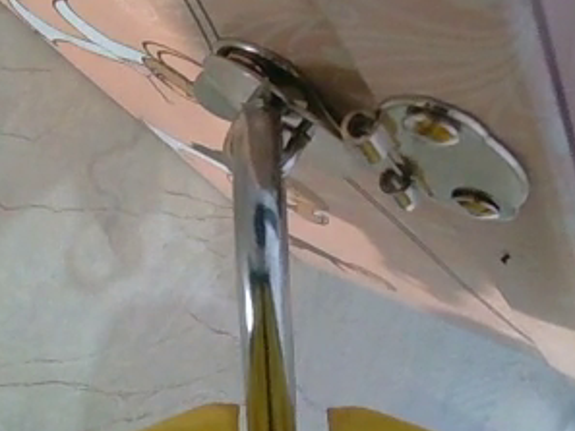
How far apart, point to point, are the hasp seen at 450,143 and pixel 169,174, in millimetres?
88 millimetres
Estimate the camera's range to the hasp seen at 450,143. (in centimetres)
7.4 centimetres
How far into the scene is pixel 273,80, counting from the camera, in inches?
3.0 inches
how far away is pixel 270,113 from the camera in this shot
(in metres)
0.076 metres
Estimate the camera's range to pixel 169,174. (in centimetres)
15.3 centimetres
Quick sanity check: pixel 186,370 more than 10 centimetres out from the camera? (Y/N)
Y
